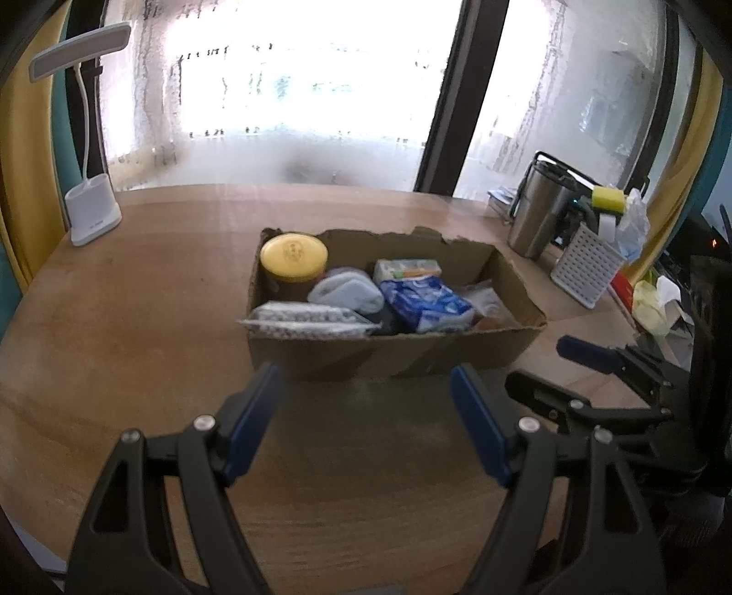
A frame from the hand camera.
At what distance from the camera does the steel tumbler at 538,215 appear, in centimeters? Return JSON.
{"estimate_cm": 38.1}
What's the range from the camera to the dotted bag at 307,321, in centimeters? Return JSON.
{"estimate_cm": 17.8}
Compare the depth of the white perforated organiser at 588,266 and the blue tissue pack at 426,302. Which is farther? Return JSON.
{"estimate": "white perforated organiser"}
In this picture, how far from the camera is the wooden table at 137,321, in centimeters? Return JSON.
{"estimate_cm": 21.7}
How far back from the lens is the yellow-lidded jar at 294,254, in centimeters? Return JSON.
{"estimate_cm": 22.4}
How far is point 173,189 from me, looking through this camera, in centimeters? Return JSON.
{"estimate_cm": 40.8}
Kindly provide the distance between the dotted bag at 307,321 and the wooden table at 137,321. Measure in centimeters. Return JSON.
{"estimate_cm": 19.8}
